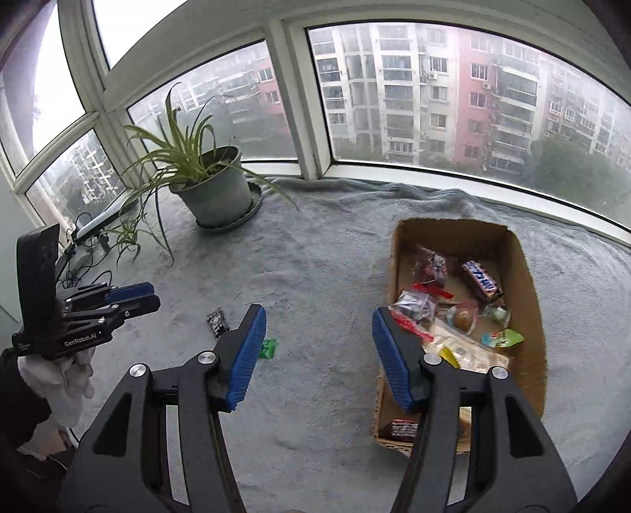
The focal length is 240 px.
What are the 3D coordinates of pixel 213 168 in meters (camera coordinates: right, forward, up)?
(-0.190, 0.402, 0.148)

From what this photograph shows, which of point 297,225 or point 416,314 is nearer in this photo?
point 416,314

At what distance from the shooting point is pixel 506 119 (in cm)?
27.3

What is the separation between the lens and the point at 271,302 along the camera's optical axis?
32.5cm

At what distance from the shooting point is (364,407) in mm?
214

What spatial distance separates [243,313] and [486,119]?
49.9 centimetres

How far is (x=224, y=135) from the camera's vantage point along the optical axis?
53.8cm

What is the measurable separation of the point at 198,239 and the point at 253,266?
16.2cm

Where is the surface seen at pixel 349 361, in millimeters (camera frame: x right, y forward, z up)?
(36, 253, -127)

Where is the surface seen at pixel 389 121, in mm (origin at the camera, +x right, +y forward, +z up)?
(131, 382, 230)

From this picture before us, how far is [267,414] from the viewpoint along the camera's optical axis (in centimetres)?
22.3

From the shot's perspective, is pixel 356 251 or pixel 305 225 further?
pixel 305 225

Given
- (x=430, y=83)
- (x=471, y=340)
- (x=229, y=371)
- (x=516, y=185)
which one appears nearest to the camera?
(x=229, y=371)

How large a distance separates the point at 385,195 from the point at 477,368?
1.075 ft

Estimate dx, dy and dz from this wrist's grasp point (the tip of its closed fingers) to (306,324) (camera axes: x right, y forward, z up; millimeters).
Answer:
(-14, 165, -58)

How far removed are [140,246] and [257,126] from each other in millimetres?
400

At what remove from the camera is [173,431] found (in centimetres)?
20.9

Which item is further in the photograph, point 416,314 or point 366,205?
point 366,205

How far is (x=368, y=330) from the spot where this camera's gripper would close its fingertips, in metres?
0.168

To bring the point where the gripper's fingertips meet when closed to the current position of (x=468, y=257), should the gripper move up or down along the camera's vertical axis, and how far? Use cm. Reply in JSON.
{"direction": "up", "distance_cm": 2.5}

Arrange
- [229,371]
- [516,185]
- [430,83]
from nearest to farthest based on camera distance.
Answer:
[229,371], [430,83], [516,185]

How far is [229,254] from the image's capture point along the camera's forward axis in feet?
1.319

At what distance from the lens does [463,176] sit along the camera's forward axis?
393 millimetres

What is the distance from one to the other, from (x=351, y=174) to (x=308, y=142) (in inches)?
4.18

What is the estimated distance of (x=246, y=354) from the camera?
0.085 m

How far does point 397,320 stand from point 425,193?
285 mm

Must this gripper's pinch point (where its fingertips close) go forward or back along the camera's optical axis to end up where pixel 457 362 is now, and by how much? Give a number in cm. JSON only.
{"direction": "forward", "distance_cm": 5.6}
